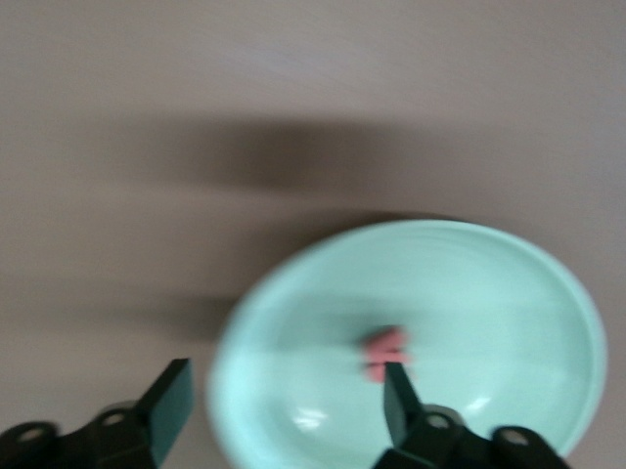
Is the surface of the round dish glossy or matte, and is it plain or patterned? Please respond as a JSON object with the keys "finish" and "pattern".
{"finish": "glossy", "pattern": "plain"}
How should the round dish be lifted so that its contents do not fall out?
Grip the rim and keep it level.
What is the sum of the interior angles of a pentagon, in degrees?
540 degrees
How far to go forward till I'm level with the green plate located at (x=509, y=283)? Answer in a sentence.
Ignoring sideways offset, the green plate located at (x=509, y=283) is ahead of the fingertips along the gripper's pointing direction by 2.9 cm.
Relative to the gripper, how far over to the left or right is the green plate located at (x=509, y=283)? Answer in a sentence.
The left/right gap between the gripper fingers and the green plate located at (x=509, y=283) measures 10.9 cm right.
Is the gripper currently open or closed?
Open
